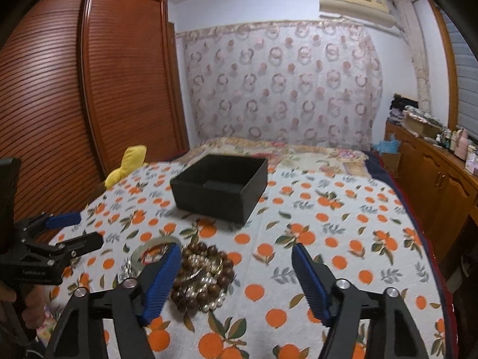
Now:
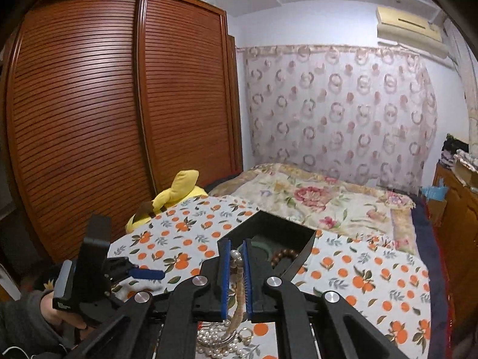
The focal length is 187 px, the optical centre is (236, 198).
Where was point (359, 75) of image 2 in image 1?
[299, 46]
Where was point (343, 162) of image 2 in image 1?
[290, 130]
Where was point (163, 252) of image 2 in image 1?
[119, 214]
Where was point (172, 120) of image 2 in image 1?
[116, 106]
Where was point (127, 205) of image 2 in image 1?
[81, 199]
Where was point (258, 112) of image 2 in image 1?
[199, 93]
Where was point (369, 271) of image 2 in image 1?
[332, 193]
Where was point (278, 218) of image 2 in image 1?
[228, 157]
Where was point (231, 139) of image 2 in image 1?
[175, 119]
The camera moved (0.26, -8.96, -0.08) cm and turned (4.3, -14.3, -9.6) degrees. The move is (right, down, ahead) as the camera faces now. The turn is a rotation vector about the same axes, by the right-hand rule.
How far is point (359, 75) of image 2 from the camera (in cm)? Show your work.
In image 1: (299, 46)
Lens distortion: too large to triangulate
Estimated depth: about 128.9 cm
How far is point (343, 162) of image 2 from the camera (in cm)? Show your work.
In image 1: (290, 130)
Lens distortion: too large to triangulate
Estimated depth: about 181.8 cm
